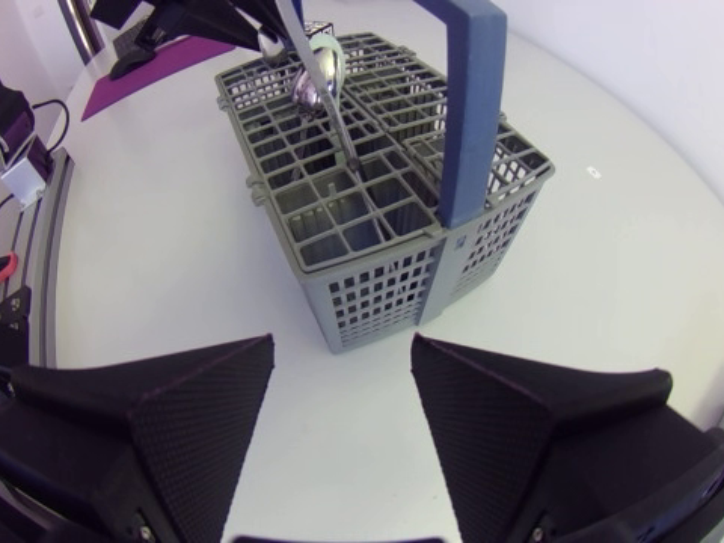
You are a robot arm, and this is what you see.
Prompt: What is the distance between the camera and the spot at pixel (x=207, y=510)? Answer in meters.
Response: 0.067 m

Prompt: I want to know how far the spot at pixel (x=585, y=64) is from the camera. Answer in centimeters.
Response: 46.2 cm

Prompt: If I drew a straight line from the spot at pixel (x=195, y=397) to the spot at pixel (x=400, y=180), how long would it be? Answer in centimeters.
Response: 12.4 cm

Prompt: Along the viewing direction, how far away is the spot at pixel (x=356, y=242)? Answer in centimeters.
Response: 14.2 cm

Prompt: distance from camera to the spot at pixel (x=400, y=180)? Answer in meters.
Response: 0.153 m

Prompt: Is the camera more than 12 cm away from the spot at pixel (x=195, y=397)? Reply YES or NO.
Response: NO

